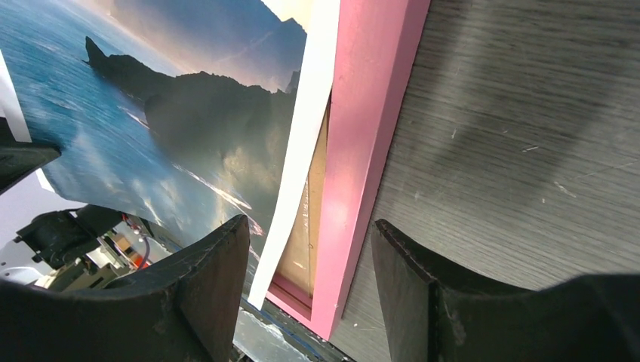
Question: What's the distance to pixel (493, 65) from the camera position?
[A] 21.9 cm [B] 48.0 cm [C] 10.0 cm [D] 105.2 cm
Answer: C

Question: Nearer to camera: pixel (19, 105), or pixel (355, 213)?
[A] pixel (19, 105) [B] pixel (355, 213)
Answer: B

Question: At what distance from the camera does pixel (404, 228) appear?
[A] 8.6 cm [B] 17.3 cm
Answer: B

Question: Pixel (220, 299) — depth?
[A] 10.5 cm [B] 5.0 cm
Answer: A

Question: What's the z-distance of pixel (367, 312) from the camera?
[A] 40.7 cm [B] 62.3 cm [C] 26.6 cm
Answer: C

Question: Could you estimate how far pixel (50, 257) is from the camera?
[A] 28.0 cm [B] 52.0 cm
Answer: B

